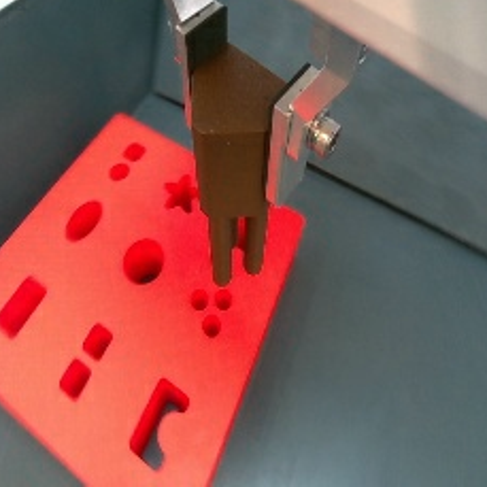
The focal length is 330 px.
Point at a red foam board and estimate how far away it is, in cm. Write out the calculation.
Location: (103, 315)
Opposite edges: (6, 242), (246, 380)
Size in pixels = sqrt((246 - 6)^2 + (380 - 242)^2) = 277 px
True size: about 22.8 cm
Depth = focal length * true size / size in pixels = 330 * 22.8 / 277 = 27.2 cm
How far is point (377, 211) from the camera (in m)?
0.39
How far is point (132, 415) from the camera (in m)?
0.23
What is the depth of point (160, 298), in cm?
27.5
